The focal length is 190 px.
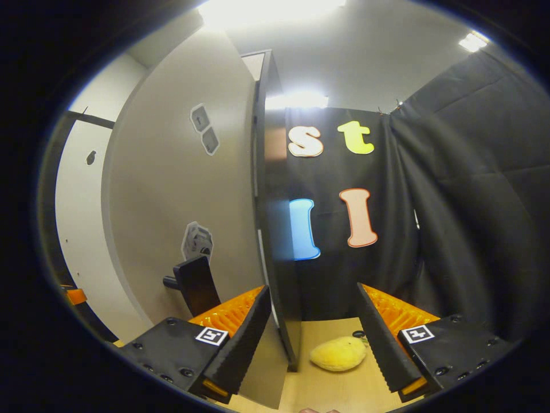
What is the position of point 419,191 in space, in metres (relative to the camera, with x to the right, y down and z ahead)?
(0.684, -0.091, 0.676)

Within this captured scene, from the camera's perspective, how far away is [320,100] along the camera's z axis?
948mm

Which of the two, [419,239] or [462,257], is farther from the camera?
[419,239]

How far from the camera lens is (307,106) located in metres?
0.908

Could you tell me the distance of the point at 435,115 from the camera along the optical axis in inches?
18.89

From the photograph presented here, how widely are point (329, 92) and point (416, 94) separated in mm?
559

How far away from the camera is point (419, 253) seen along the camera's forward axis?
2.231 ft

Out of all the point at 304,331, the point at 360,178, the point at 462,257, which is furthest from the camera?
the point at 360,178

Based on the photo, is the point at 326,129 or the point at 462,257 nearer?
the point at 462,257

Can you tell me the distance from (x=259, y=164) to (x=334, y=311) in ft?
2.789

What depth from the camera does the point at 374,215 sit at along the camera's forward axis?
2.605 ft

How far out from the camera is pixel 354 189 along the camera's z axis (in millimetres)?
811

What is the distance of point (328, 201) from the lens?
798mm

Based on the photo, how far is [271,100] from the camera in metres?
0.346

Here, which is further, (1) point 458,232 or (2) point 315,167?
(2) point 315,167

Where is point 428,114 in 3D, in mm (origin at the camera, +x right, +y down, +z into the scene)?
(689, -519, 524)

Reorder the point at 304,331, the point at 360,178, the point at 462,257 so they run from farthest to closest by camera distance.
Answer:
the point at 360,178
the point at 304,331
the point at 462,257

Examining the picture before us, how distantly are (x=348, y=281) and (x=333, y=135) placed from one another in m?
0.860

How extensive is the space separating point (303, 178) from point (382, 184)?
1.410ft

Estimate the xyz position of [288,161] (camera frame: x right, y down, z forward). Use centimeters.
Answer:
(5.7, -23.6, 82.1)

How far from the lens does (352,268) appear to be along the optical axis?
0.750 meters

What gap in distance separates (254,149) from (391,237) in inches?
32.09

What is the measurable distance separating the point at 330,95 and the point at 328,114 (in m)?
0.216
